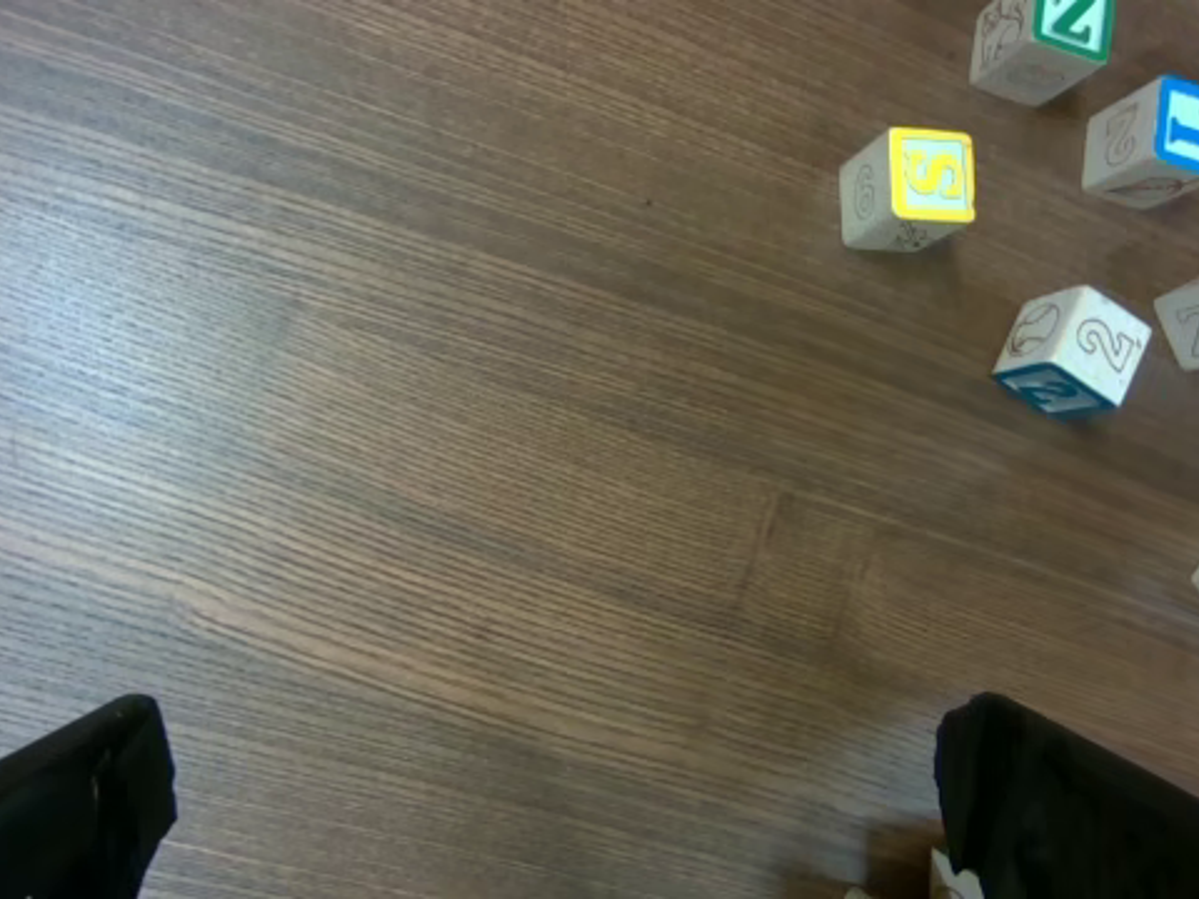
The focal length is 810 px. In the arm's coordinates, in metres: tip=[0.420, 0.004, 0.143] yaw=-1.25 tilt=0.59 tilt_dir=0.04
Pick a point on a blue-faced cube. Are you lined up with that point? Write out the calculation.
Blue-faced cube: pixel (1075, 348)
Spot straight below the gripper: (475, 615)
Error right in the image ≈ 0.189 m
Error up in the image ≈ 0.086 m
Image right, in the arm's axes = (cos(yaw), sin(yaw)) = (cos(-1.25), sin(-1.25)) = (0.315, -0.949)
Image up, in the arm's axes = (-sin(yaw), cos(yaw)) = (0.949, 0.315)
Move = error right · image right + error up · image up = 0.189 · (0.315, -0.949) + 0.086 · (0.949, 0.315) = (0.141, -0.152) m
Target = tip + move = (0.420, 0.004) + (0.141, -0.152) = (0.561, -0.148) m
Length of the move = √(0.141² + (-0.152)²) = 0.207 m
Lined up (within 0.02 m)? 0.207 ≥ 0.02, so no
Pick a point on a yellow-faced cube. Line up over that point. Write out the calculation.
Yellow-faced cube: pixel (907, 196)
Spot straight below the gripper: (475, 615)
Error right in the image ≈ 0.129 m
Error up in the image ≈ 0.131 m
Image right, in the arm's axes = (cos(yaw), sin(yaw)) = (cos(-1.25), sin(-1.25)) = (0.315, -0.949)
Image up, in the arm's axes = (-sin(yaw), cos(yaw)) = (0.949, 0.315)
Move = error right · image right + error up · image up = 0.129 · (0.315, -0.949) + 0.131 · (0.949, 0.315) = (0.165, -0.081) m
Target = tip + move = (0.420, 0.004) + (0.165, -0.081) = (0.585, -0.077) m
Length of the move = √(0.165² + (-0.081)²) = 0.184 m
Lined up to begin with (within 0.02 m)? 0.184 ≥ 0.02, so no
